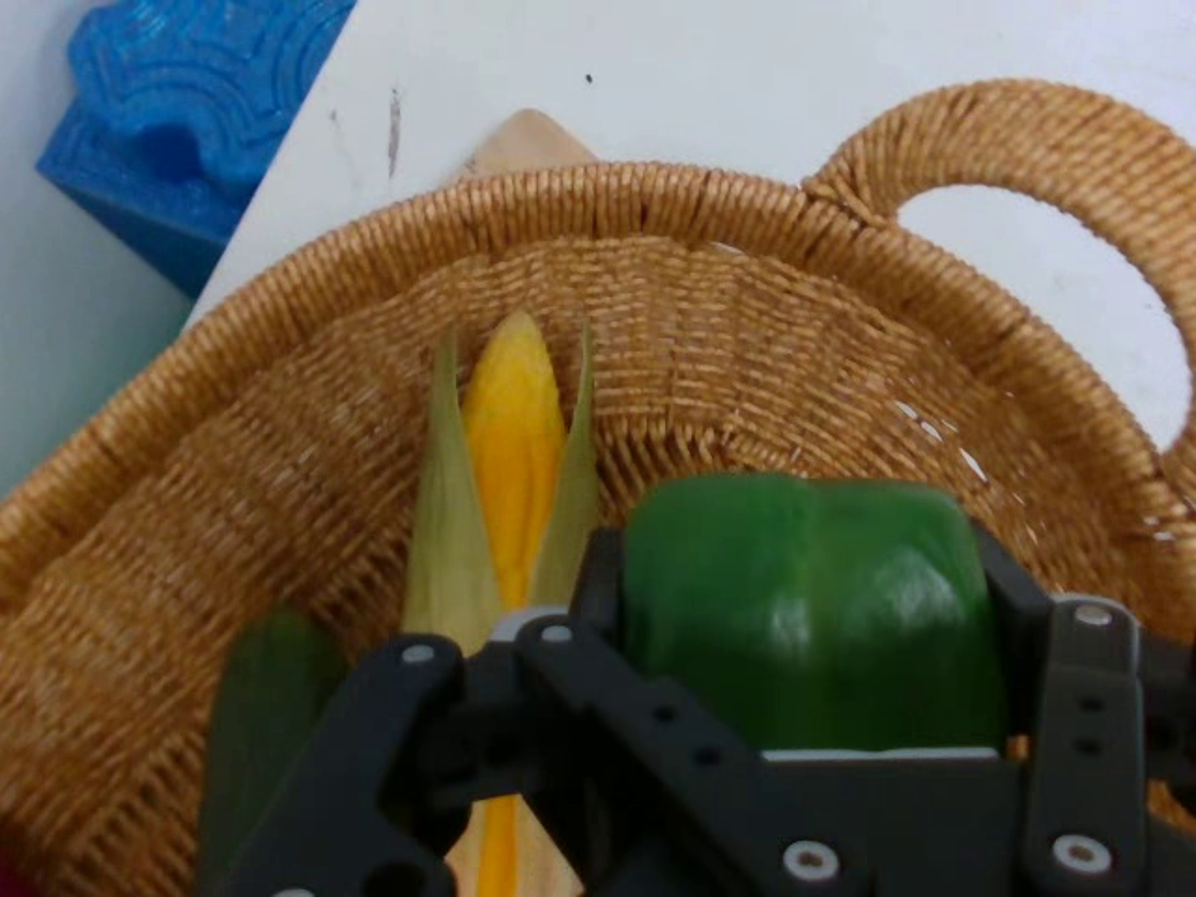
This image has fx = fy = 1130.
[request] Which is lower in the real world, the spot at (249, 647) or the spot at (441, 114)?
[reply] the spot at (441, 114)
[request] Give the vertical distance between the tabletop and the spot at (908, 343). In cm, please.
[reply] approximately 6.1 cm
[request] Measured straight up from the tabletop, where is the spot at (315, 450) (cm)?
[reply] approximately 4.0 cm
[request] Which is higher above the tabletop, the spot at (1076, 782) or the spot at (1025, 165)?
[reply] the spot at (1076, 782)
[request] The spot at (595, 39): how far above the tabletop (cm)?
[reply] approximately 0.0 cm
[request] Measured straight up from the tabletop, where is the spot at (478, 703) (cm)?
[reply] approximately 18.4 cm
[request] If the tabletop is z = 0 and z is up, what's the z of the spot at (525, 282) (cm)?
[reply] approximately 5.9 cm
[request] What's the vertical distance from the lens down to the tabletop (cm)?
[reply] approximately 32.3 cm
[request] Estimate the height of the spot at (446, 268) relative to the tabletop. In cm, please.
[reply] approximately 6.9 cm
